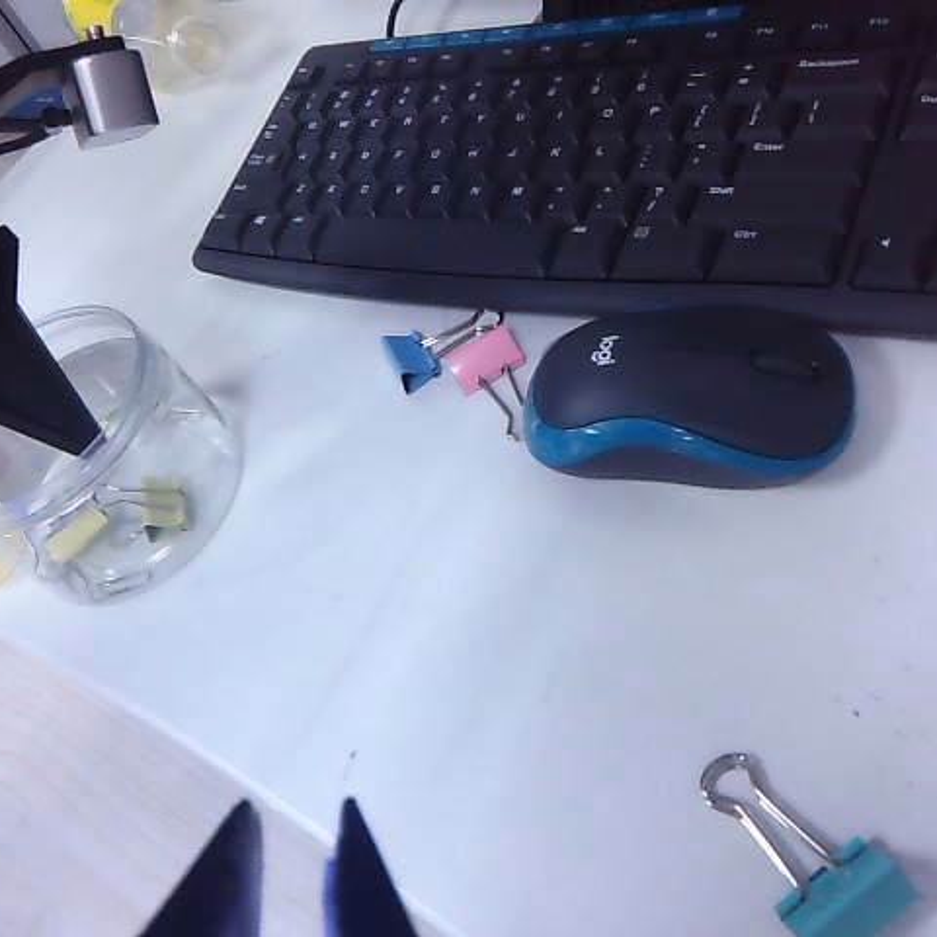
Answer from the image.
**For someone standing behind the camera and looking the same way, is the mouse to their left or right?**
right

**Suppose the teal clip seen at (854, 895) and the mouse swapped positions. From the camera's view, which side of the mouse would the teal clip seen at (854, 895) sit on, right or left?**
left

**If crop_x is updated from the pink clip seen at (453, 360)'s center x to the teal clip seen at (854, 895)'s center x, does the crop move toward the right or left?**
right

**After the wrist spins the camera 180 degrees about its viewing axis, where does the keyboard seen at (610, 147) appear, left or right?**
left

